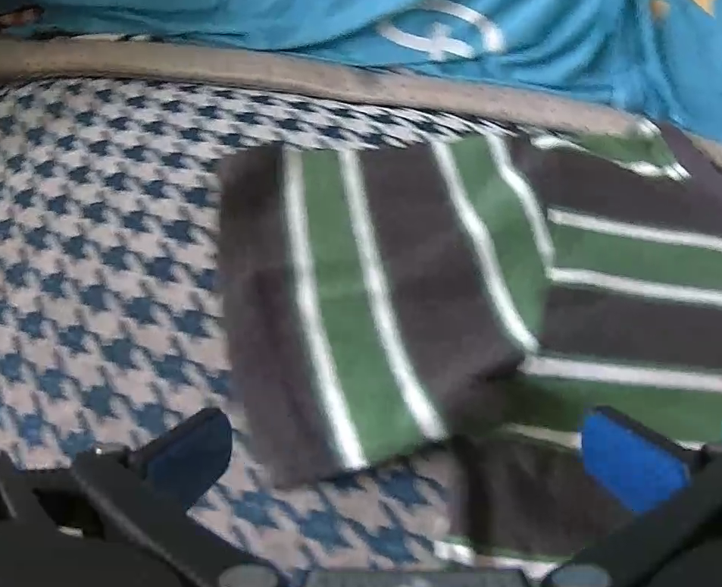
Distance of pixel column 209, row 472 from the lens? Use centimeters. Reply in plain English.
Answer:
The distance from the camera to pixel column 209, row 472 is 12.0 centimeters.
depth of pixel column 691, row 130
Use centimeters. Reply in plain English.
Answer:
From the viewpoint of this photo, pixel column 691, row 130 is 31.2 centimeters away.
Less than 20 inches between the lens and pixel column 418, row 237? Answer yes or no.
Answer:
yes
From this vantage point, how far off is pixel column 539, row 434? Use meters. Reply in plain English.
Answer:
From where the picture was taken, pixel column 539, row 434 is about 0.198 meters away.
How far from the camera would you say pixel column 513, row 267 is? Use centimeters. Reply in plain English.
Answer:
The distance from the camera to pixel column 513, row 267 is 23.8 centimeters.
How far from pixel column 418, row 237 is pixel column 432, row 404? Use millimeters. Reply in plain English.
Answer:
Measured in 3D, the distance from pixel column 432, row 404 to pixel column 418, row 237 is 87 millimeters.
